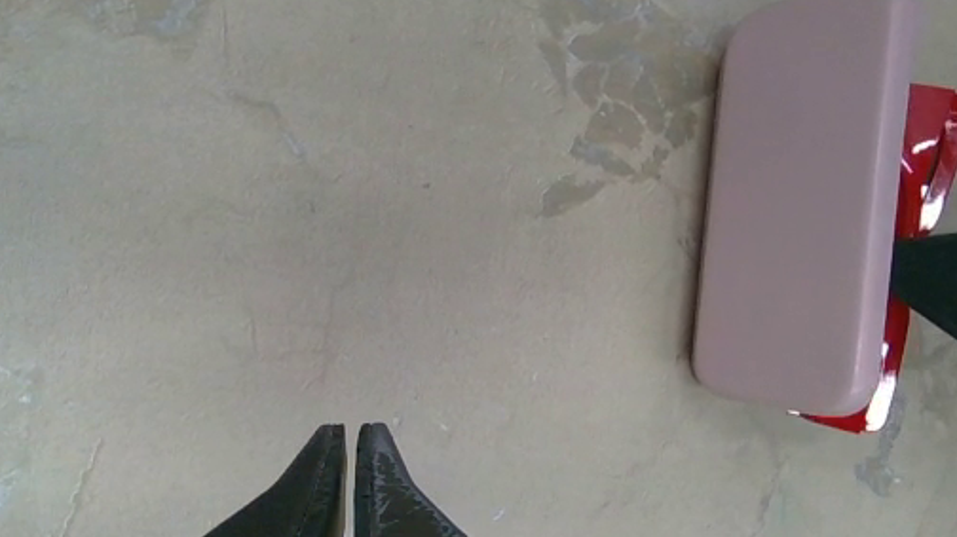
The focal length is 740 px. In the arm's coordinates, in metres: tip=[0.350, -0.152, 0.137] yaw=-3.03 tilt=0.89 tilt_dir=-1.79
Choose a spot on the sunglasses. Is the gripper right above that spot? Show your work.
Sunglasses: at (916, 234)
Going straight down, the gripper lands at: (235, 385)
Error right in the image ≈ 0.253 m
Error up in the image ≈ 0.058 m
Image right, in the arm's axes = (cos(yaw), sin(yaw)) = (cos(-3.03), sin(-3.03)) = (-0.994, -0.111)
Image up, in the arm's axes = (-sin(yaw), cos(yaw)) = (0.111, -0.994)
Move = error right * image right + error up * image up = 0.253 * (-0.994, -0.111) + 0.058 * (0.111, -0.994) = (-0.245, -0.086) m
Goal = tip + move = (0.350, -0.152) + (-0.245, -0.086) = (0.105, -0.238) m
Distance to move = sqrt((-0.245)^2 + (-0.086)^2) = 0.260 m
Lined up (within 0.02 m)? 0.260 >= 0.02, so no
